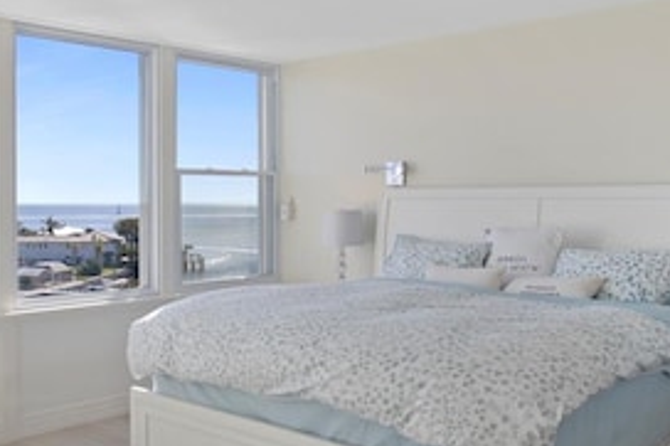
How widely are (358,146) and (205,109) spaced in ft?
3.66

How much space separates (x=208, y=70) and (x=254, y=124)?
627mm

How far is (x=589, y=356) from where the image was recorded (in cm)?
290

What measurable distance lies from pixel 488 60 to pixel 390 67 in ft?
2.33

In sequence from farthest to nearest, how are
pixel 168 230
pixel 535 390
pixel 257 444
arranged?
pixel 168 230
pixel 257 444
pixel 535 390

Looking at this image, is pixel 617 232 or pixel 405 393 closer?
pixel 405 393

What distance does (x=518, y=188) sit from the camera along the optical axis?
5.06 meters

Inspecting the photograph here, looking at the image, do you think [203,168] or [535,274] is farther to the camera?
[203,168]

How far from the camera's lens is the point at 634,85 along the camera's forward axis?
470 centimetres

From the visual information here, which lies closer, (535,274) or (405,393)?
(405,393)

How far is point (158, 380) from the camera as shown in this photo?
3.72 m

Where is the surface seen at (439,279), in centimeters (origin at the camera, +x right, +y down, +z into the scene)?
(54, 31, 461)

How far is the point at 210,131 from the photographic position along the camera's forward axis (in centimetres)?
577

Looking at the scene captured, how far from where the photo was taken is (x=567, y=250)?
4.60 metres

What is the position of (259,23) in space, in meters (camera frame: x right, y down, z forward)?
(-0.46, -1.18, 4.75)

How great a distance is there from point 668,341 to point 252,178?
3458 millimetres

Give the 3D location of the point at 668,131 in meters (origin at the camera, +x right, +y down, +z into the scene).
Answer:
(1.69, -0.47, 4.60)

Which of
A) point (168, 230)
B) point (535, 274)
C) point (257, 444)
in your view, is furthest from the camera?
point (168, 230)

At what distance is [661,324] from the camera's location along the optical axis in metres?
3.47

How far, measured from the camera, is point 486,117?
17.2 feet

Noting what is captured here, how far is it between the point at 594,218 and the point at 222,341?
2371mm

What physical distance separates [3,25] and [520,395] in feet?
11.1

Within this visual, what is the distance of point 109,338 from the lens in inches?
193
